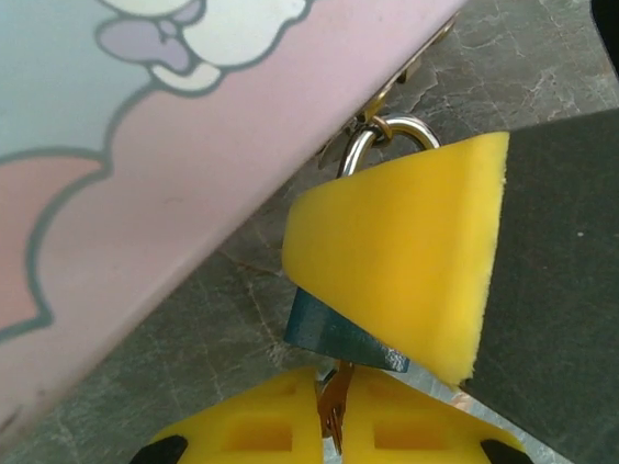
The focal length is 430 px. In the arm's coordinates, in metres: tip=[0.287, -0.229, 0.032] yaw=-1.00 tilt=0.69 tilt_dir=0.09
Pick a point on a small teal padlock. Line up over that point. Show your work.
Small teal padlock: at (335, 340)
Where the gripper would land: (304, 375)
Gap right in the image ≈ -0.005 m (measured in the arm's xy plane; from this camera angle, the point appears right of the landing spot)
Gap up in the image ≈ 0.013 m
Image right, in the arm's axes = (cos(yaw), sin(yaw)) = (cos(-1.00), sin(-1.00)) = (0.540, -0.841)
Image up, in the arm's axes = (-sin(yaw), cos(yaw)) = (0.841, 0.540)
Move = gap right * image right + gap up * image up = -0.005 * (0.540, -0.841) + 0.013 * (0.841, 0.540) = (0.008, 0.011) m
Goal = tip + move = (0.287, -0.229) + (0.008, 0.011) = (0.295, -0.218) m
Length of the move = sqrt(0.008^2 + 0.011^2) = 0.014 m
Already lined up (within 0.02 m)? 0.014 < 0.02, so yes
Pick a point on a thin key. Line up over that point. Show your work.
Thin key: at (330, 410)
Where the gripper would land: (304, 375)
Gap right in the image ≈ -0.005 m (measured in the arm's xy plane; from this camera angle, the point appears right of the landing spot)
Gap up in the image ≈ 0.000 m
Image right, in the arm's axes = (cos(yaw), sin(yaw)) = (cos(-1.00), sin(-1.00)) = (0.540, -0.841)
Image up, in the arm's axes = (-sin(yaw), cos(yaw)) = (0.841, 0.540)
Move = gap right * image right + gap up * image up = -0.005 * (0.540, -0.841) + 0.000 * (0.841, 0.540) = (-0.003, 0.004) m
Goal = tip + move = (0.287, -0.229) + (-0.003, 0.004) = (0.284, -0.225) m
Length of the move = sqrt((-0.003)^2 + 0.004^2) = 0.005 m
Already lined up (within 0.02 m)? 0.005 < 0.02, so yes
